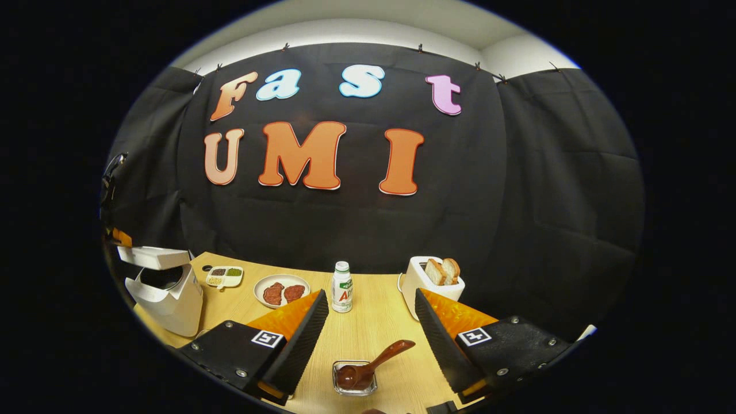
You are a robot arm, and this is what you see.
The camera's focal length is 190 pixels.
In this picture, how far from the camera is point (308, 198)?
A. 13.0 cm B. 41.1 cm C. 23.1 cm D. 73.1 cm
D.
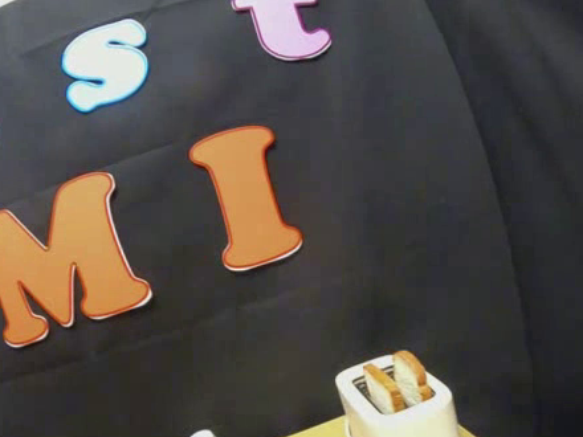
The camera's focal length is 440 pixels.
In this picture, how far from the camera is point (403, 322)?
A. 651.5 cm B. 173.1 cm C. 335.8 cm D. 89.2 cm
D.
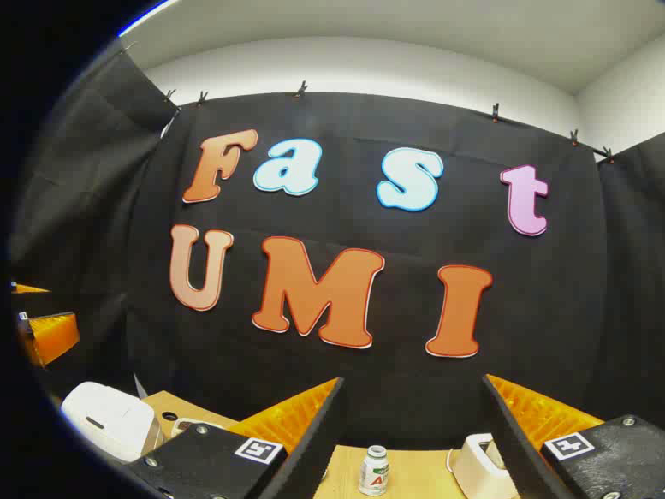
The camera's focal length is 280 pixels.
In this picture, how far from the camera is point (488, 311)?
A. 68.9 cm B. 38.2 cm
A.
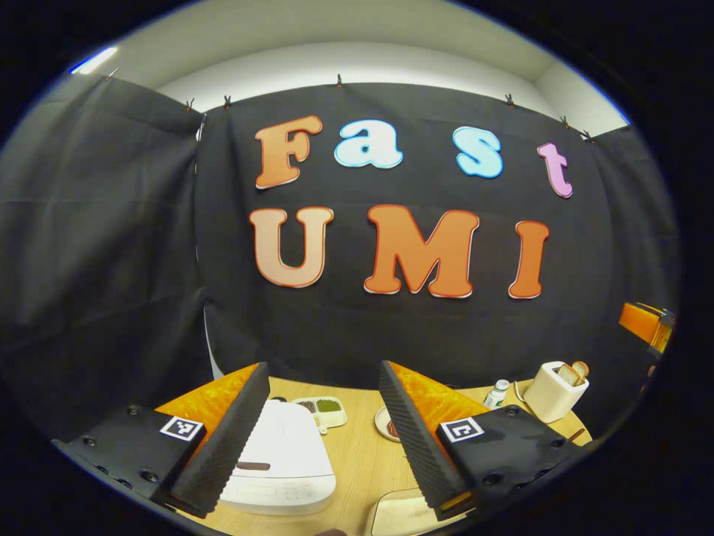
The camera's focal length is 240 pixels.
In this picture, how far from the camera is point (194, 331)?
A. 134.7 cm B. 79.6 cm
B.
